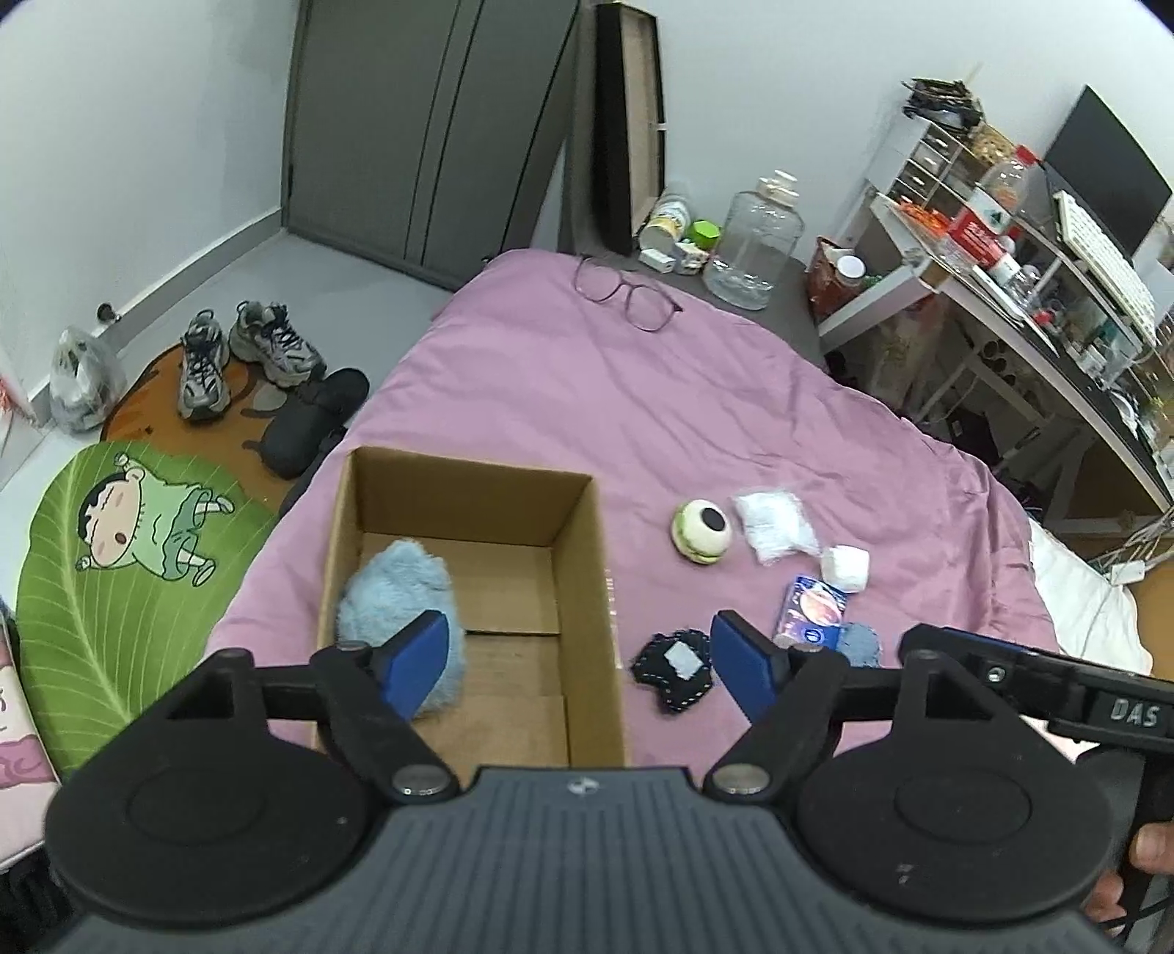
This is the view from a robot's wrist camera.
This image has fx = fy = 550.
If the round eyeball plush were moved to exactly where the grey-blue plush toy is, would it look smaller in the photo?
no
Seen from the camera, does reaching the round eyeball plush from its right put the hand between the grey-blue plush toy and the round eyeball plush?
no
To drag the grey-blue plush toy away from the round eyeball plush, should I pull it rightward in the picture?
no
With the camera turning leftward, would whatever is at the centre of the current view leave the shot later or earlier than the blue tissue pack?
later
